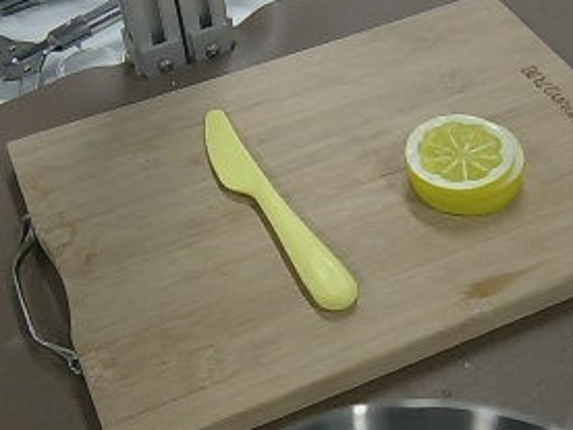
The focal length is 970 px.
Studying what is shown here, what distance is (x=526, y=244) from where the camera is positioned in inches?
19.16

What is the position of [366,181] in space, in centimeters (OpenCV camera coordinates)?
(4.4, -1.8, 52.7)

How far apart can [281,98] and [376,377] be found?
201 millimetres

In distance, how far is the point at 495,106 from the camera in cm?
56.3

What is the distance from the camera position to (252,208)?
520mm

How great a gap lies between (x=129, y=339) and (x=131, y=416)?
0.142 ft

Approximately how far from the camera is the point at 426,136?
52.1 centimetres

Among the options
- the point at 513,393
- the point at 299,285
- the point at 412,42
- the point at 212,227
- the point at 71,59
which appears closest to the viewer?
the point at 513,393

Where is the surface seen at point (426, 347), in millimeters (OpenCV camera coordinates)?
(67, 63, 456)

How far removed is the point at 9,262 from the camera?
53.2 cm

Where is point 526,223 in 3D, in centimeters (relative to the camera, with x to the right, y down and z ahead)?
(12.5, 0.4, 49.7)

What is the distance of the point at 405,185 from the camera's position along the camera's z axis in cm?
52.3

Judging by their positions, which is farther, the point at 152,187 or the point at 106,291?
the point at 152,187

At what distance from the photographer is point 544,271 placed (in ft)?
1.55

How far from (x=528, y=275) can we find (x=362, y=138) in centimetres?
13.4

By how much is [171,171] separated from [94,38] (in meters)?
0.32

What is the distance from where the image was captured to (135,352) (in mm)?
461

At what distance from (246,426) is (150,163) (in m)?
0.18

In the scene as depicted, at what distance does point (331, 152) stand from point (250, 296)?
0.11 m

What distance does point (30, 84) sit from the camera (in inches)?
31.43

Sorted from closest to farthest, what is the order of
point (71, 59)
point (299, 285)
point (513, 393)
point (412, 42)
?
point (513, 393)
point (299, 285)
point (412, 42)
point (71, 59)

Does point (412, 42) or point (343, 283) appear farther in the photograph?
point (412, 42)

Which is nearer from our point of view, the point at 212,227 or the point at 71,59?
the point at 212,227
